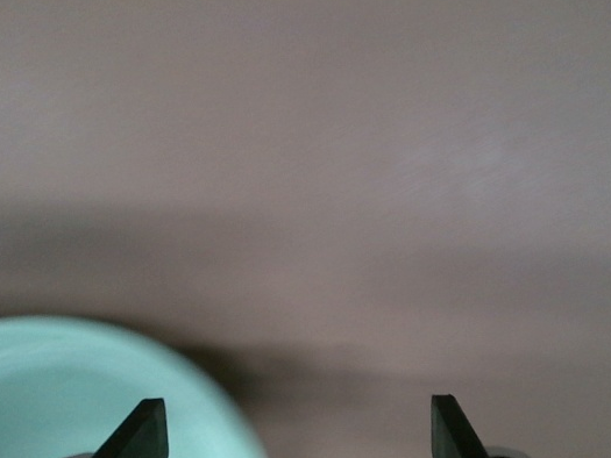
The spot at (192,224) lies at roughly 218 millimetres from the camera.
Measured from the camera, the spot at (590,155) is 228 millimetres away.
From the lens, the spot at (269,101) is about 217 millimetres away.
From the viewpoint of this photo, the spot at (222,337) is 223 millimetres away.
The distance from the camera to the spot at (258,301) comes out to 223 millimetres.
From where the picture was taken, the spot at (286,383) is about 226 millimetres away.
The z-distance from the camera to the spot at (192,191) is 217 millimetres.
